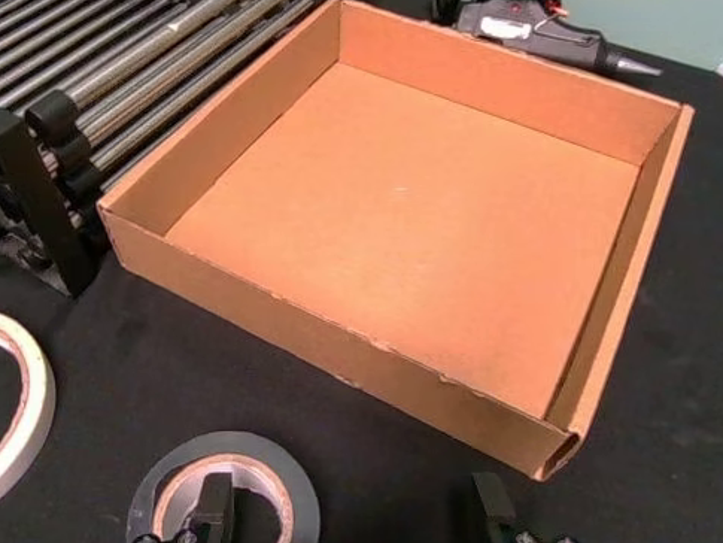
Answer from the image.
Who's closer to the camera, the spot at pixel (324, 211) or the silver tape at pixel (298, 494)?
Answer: the silver tape at pixel (298, 494)
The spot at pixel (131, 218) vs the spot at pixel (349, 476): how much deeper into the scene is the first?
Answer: 42 millimetres
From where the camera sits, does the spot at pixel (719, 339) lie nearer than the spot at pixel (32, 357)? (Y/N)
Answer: N
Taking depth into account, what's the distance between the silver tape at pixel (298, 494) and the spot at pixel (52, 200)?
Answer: 141 millimetres
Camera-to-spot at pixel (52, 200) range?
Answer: 215 millimetres
